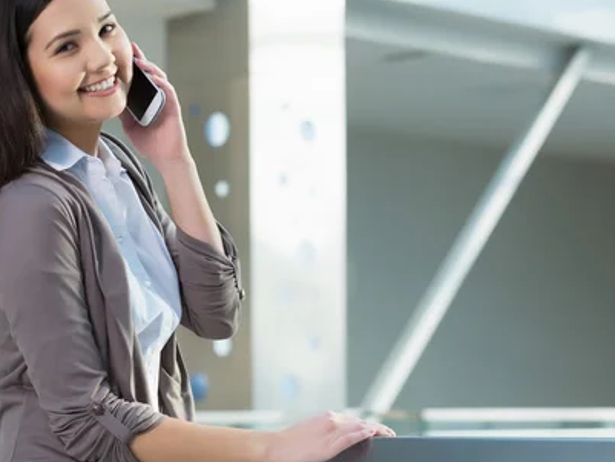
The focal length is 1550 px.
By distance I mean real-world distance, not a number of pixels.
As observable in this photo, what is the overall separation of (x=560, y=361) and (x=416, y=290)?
8.38 ft

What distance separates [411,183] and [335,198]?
21.1 feet

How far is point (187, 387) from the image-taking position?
7.23ft

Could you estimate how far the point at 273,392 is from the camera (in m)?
8.80

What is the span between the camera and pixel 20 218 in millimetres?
1938

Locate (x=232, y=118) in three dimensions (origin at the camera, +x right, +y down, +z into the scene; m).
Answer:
(-0.43, -0.64, 8.84)

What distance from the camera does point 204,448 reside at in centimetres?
195

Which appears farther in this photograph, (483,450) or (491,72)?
(491,72)

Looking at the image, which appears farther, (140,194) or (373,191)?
(373,191)

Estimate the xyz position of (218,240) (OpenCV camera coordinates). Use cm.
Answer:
(-13, 1, 225)

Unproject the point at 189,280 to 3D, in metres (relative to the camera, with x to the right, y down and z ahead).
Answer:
(-0.17, 0.07, 2.21)

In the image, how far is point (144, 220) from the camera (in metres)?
2.16

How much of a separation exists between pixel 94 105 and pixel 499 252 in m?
14.7

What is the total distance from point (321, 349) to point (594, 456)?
6.94 metres

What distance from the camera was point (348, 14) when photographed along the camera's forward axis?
9686 mm

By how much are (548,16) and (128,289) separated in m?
9.03

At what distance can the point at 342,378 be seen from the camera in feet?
30.3

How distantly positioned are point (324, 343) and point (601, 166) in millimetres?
9493

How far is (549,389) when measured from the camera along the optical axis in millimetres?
16938

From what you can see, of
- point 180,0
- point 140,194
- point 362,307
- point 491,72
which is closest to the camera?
point 140,194

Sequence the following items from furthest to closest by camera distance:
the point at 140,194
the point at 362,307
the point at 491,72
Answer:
the point at 362,307
the point at 491,72
the point at 140,194

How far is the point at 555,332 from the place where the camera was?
17164mm
